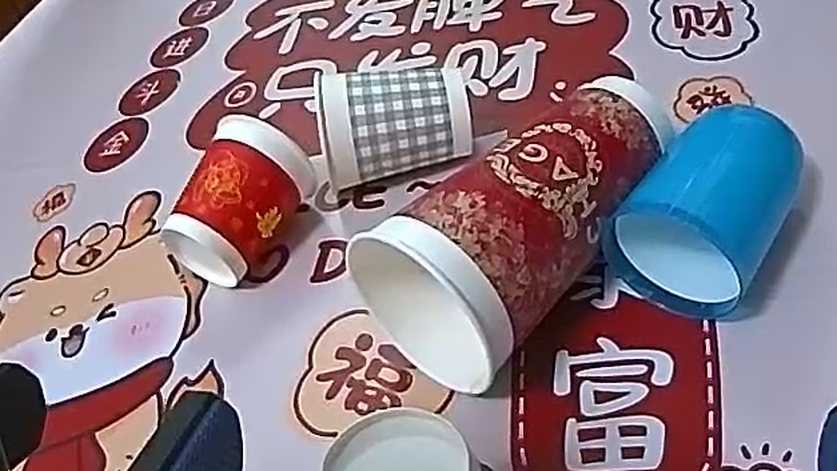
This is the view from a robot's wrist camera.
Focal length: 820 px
Input: Compared with panning right, does panning the camera left carry more or less chance of the small red cup at pixel 236,200 blocking the middle of the view?
Output: more
Input: Going by the picture, should the blue cup at pixel 708,214 be shifted right or left to make it more off-centre?
Output: right
Input: Starting at the small red cup at pixel 236,200 and applying the offset to the blue cup at pixel 708,214 twice, on which side of the blue cup at pixel 708,214 do you land, left or right?
Output: right
